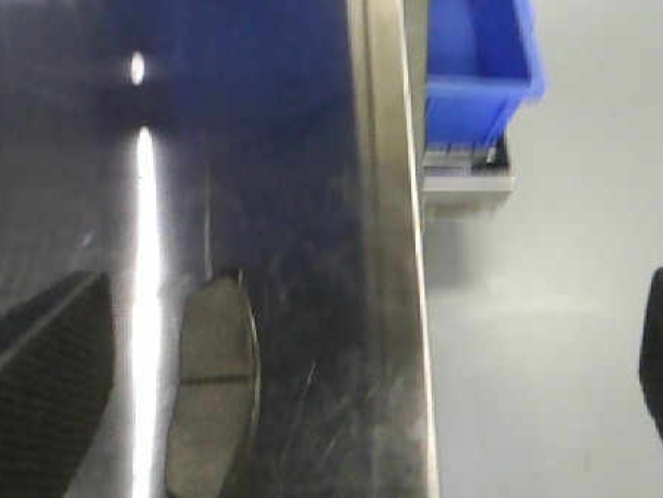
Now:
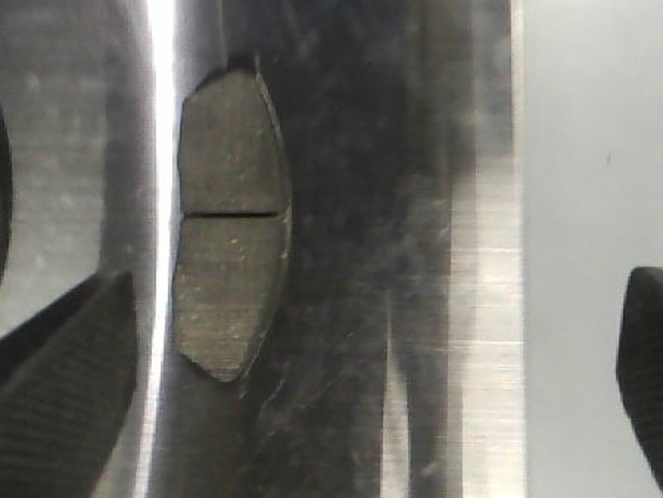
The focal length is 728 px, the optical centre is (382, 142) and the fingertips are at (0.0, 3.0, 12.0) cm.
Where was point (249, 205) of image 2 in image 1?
[229, 370]
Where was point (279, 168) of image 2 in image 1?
[252, 346]
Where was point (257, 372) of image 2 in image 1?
out of view
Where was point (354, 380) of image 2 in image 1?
out of view
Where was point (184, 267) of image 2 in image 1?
[177, 420]
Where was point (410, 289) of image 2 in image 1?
[348, 437]
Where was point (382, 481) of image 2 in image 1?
out of view
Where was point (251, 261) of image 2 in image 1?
[227, 414]
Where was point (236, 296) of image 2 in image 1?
[215, 442]
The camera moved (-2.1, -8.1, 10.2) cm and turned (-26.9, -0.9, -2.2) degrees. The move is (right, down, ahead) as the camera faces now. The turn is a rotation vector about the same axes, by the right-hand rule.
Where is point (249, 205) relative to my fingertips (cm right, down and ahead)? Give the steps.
Match in image 1: (229, 370)
Lens distortion: small
With the camera's turn undone = (229, 370) rotated by (26.9, 0.9, 2.2) degrees = (244, 14)
Parallax in y = 14 - 205 = -191 px
Pixels from centre = 14 - 142 = -128 px
Depth = (focal length * move down - pixels from centre * move ahead) / parallax = (728 * (-8.1) - (-128) * 10.2) / (-191) = (-5896.8 - (-1305.6)) / (-191) = -4591.2 / (-191) = 24.0 cm
Right of the camera = (x - centre x) * depth / focal length = (249 - 382) * 24.0 / 728 = -4.4 cm
Down from the camera = (y - centre y) * depth / focal length = (205 - 142) * 24.0 / 728 = 2.1 cm
Offset = (right, down, depth) - fingertips = (-4.4, 2.1, 24.0) - (0.0, 3.0, 12.0) = (-4.4, -0.9, 12.0) cm
Would closing now pinch that exact spot? no
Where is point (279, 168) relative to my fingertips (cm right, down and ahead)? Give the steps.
Match in image 1: (252, 346)
Lens distortion: small
With the camera's turn undone = (252, 346) rotated by (26.9, 0.9, 2.2) degrees = (265, -8)
Parallax in y = -8 - 168 = -176 px
Pixels from centre = -8 - 142 = -150 px
Depth = (focal length * move down - pixels from centre * move ahead) / parallax = (728 * (-8.1) - (-150) * 10.2) / (-176) = (-5896.8 - (-1530)) / (-176) = -4366.8 / (-176) = 24.8 cm
Right of the camera = (x - centre x) * depth / focal length = (279 - 382) * 24.8 / 728 = -3.5 cm
Down from the camera = (y - centre y) * depth / focal length = (168 - 142) * 24.8 / 728 = 0.9 cm
Offset = (right, down, depth) - fingertips = (-3.5, 0.9, 24.8) - (0.0, 3.0, 12.0) = (-3.5, -2.1, 12.8) cm
Would closing now pinch that exact spot? no
